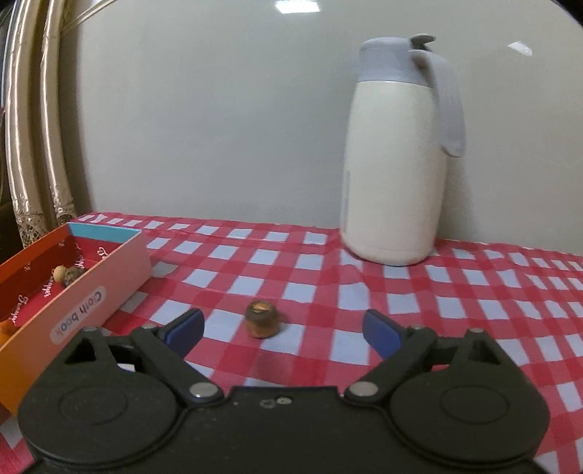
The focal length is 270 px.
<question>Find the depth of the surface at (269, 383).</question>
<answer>17.2 cm</answer>
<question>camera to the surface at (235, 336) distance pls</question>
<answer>21.4 cm</answer>
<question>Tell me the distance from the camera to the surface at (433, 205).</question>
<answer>27.7 cm</answer>
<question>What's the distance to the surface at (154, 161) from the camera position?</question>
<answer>48.0 cm</answer>
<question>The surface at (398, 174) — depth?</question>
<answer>25.8 cm</answer>
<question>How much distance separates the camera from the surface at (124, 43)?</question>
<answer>37.4 cm</answer>
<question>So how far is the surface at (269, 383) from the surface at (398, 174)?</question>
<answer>23.0 cm</answer>
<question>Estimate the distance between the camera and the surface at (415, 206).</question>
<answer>27.1 cm</answer>
